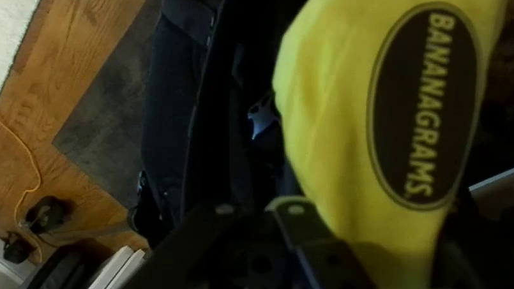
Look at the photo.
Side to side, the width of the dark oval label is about 0.027 m.
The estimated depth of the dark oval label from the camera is 0.113 m.
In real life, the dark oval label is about 0.050 m long.
